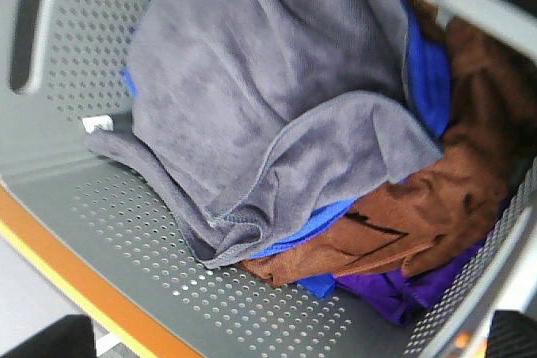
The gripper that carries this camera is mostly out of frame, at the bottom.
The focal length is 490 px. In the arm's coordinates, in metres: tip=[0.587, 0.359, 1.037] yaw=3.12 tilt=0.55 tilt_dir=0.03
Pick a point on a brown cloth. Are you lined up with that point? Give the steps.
Brown cloth: at (413, 225)
Going straight down, the gripper lands at: (482, 149)
Offset right in the image ≈ -0.034 m
Offset up in the image ≈ -0.056 m
Image right, in the arm's axes = (cos(yaw), sin(yaw)) = (cos(3.12), sin(3.12)) = (-1.000, 0.022)
Image up, in the arm's axes = (-sin(yaw), cos(yaw)) = (-0.022, -1.000)
Move = offset right * image right + offset up * image up = -0.034 * (-1.000, 0.022) + (-0.056) * (-0.022, -1.000) = (0.035, 0.055) m
Target = tip + move = (0.587, 0.359) + (0.035, 0.055) = (0.622, 0.414) m
Distance to move = sqrt(0.035^2 + 0.055^2) = 0.065 m
Lined up (within 0.02 m)? 0.065 >= 0.02, so no
